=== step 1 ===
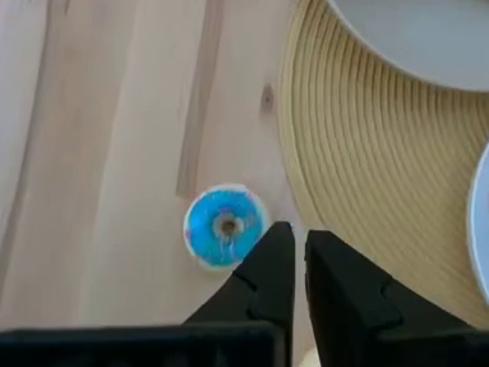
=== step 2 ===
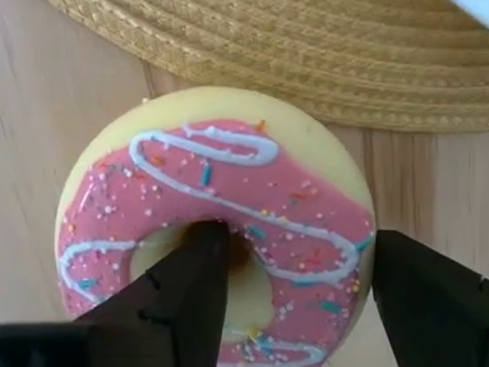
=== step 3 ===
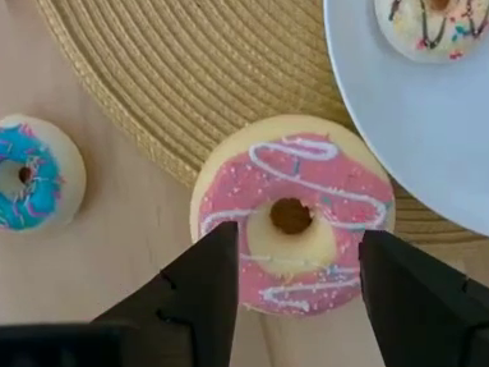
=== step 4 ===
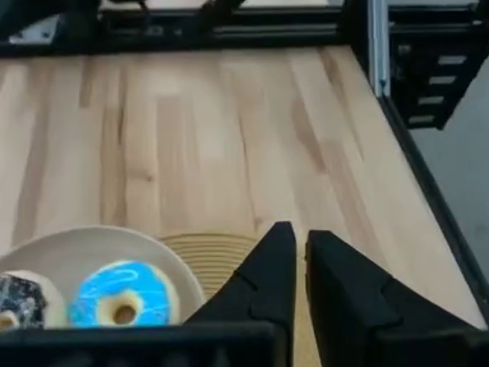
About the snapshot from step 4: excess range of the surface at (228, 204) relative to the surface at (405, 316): 35.0 cm
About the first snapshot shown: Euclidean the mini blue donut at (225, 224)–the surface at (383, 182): 9.9 cm
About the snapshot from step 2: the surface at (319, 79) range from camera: 11.6 cm
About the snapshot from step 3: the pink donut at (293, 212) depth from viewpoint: 17.3 cm
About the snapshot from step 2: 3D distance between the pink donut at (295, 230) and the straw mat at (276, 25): 5.8 cm
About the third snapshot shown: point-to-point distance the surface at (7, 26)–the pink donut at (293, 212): 14.2 cm
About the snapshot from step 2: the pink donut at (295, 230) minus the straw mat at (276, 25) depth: -2.1 cm
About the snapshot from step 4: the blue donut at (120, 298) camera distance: 31.0 cm
